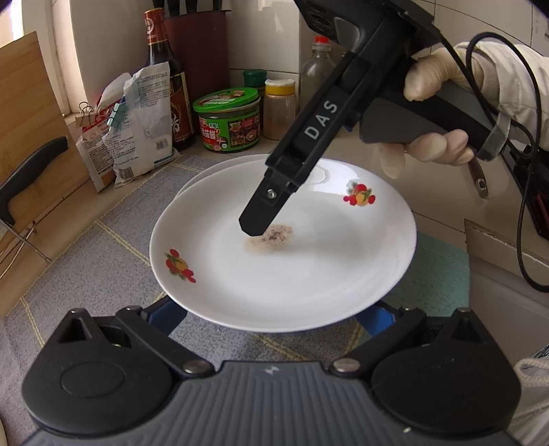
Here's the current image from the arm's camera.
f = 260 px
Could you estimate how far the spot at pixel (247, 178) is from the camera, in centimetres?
20.4 cm
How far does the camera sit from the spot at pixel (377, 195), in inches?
6.6 in
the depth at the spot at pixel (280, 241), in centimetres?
17.4 cm
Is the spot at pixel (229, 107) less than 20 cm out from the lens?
no
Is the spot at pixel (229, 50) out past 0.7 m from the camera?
no
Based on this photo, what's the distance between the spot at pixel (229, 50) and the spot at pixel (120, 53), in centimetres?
20.2 cm
